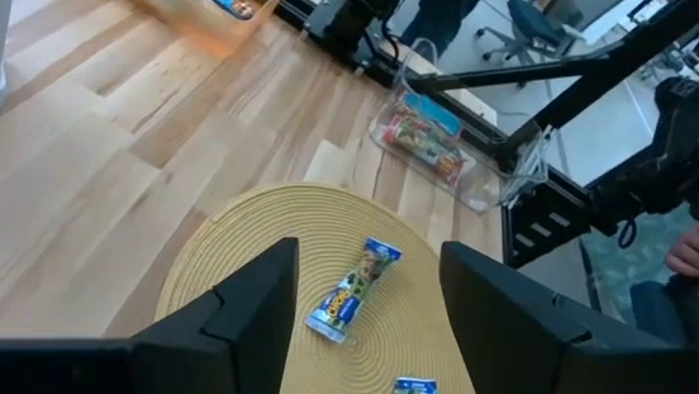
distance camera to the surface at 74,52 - 16.8 in
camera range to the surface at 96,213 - 13.8 in
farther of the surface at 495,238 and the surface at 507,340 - The surface at 495,238
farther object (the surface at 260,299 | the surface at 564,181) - The surface at 564,181
